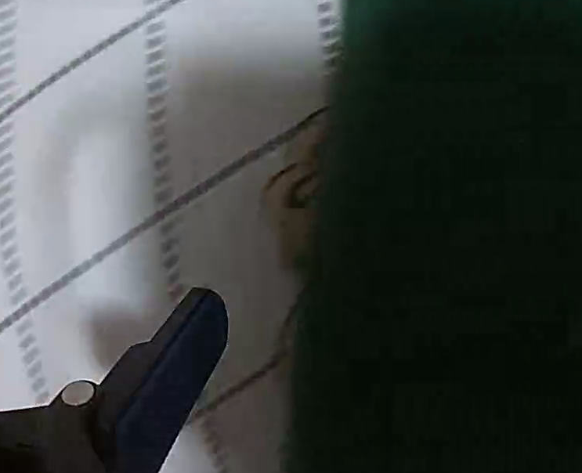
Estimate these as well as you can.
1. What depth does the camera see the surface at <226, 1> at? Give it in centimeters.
13.5 centimeters
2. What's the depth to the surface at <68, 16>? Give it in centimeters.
13.1 centimeters
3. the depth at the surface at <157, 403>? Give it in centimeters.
8.8 centimeters
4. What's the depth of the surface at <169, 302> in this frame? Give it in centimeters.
14.7 centimeters
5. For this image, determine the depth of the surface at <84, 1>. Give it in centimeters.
13.1 centimeters
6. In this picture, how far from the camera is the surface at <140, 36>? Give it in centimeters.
13.3 centimeters
